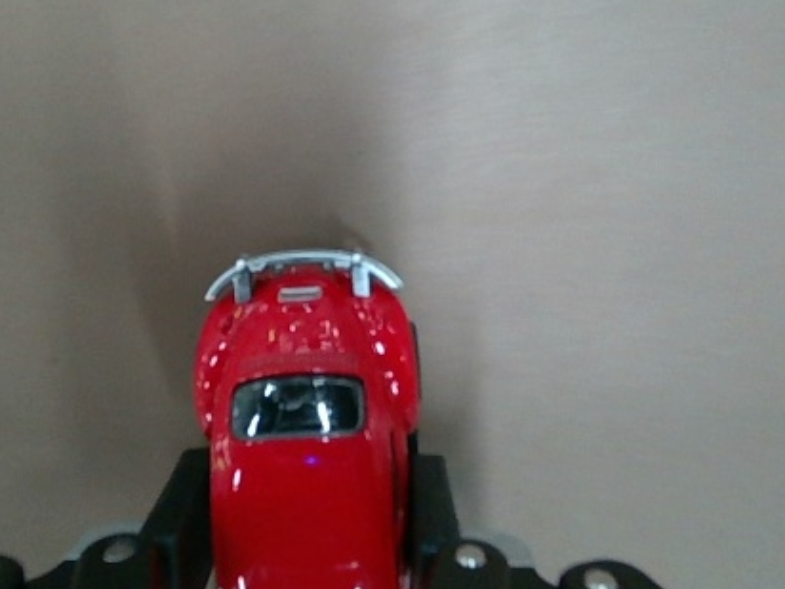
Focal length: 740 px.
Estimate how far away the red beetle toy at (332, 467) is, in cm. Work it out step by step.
Actual size ≈ 3.9 cm
Edge pixels: (208, 467), (410, 467)
Size in pixels = 410 - 208 = 202 px
Distance = focal length * actual size / size in pixels = 740 * 3.9 / 202 = 14.3 cm
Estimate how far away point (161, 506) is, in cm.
13.5
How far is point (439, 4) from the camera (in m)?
0.158
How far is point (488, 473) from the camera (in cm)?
17.5
